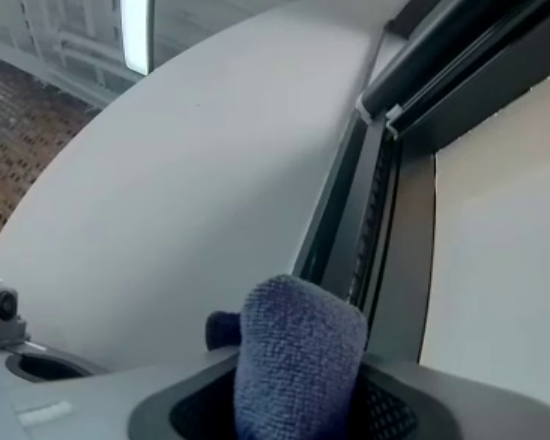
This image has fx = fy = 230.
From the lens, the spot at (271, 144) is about 283 mm away.
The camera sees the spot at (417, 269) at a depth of 156 mm.
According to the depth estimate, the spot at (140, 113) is 240 mm from the camera.
